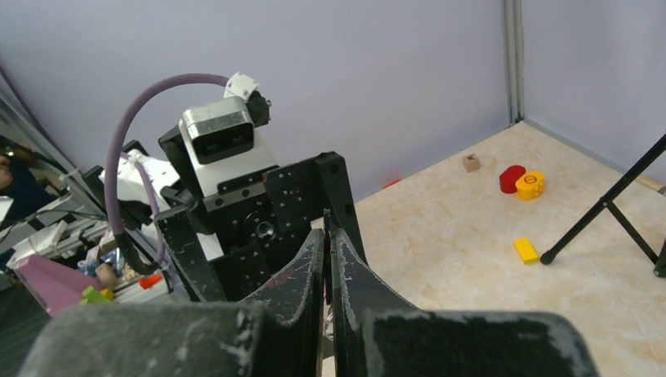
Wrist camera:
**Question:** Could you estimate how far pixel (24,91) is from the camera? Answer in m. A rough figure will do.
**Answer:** 0.64 meters.

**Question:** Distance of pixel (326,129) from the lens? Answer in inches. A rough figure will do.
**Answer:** 33 inches.

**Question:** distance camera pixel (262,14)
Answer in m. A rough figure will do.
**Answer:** 0.68 meters.

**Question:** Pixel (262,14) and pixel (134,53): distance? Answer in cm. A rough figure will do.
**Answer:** 25 centimeters.

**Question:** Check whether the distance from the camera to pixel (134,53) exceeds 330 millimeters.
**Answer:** Yes.

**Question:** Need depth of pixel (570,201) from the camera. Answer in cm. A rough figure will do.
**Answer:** 69 centimeters.

